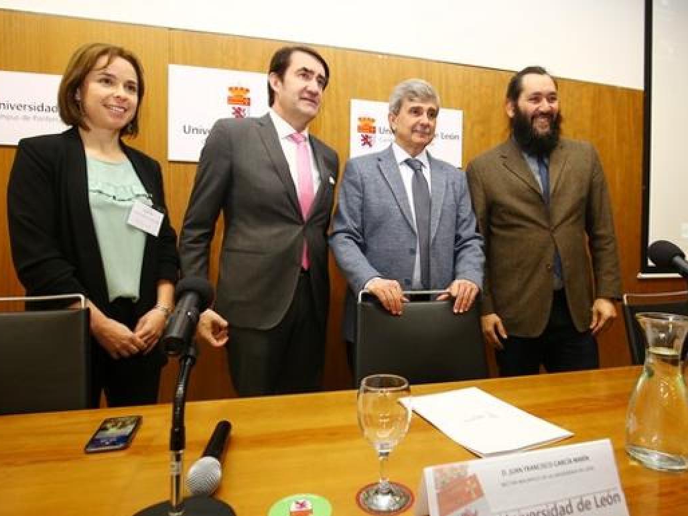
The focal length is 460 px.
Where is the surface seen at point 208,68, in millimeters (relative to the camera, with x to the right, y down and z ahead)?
(-678, -950, 2335)

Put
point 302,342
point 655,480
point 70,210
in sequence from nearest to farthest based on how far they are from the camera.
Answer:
point 655,480 → point 70,210 → point 302,342

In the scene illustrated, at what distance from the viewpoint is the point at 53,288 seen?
4.81ft

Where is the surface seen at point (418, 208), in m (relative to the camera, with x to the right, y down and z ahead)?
(0.32, -0.21, 1.97)

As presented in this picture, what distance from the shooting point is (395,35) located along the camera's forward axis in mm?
2668

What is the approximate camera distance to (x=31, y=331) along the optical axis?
1183mm

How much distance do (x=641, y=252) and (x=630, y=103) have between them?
102 cm

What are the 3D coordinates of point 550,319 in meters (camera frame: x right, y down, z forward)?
(0.94, 0.28, 2.07)

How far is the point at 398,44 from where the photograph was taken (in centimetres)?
267

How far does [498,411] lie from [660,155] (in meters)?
3.03

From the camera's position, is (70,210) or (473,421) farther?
(70,210)

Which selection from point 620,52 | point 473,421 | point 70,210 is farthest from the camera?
point 620,52

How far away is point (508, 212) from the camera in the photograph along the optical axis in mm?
2092

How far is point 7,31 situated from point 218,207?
1320 mm

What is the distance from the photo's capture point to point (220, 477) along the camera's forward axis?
2.47 ft

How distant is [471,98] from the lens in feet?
9.06

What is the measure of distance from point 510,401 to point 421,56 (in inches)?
86.8

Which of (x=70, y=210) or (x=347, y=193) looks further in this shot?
(x=347, y=193)

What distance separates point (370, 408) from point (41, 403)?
89 centimetres

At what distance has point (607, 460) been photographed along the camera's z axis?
68 centimetres

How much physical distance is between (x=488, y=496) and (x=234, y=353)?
141 cm

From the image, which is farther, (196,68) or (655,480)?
(196,68)

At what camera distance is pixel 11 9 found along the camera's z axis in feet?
7.03
